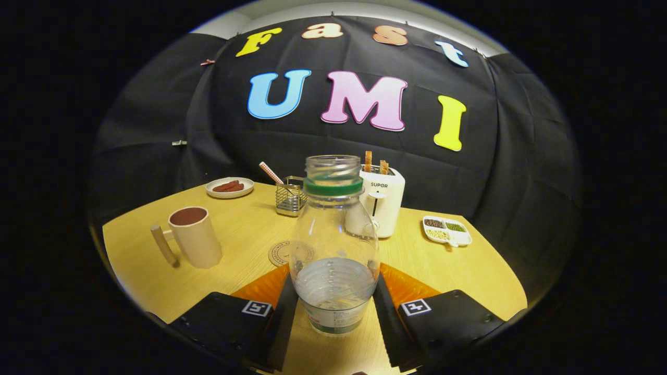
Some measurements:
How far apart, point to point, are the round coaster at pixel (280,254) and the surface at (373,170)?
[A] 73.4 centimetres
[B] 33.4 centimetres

B

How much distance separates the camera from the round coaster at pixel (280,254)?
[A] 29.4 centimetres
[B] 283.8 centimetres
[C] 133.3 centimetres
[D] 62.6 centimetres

A

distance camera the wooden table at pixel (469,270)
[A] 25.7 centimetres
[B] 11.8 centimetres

A

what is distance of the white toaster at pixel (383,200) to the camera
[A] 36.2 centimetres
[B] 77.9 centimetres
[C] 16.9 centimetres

A

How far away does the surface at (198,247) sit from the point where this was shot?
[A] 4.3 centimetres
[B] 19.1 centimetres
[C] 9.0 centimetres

B

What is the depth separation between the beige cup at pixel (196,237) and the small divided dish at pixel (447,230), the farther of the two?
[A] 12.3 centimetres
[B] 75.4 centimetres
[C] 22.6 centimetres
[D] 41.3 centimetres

C

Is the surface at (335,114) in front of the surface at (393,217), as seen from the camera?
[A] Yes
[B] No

B

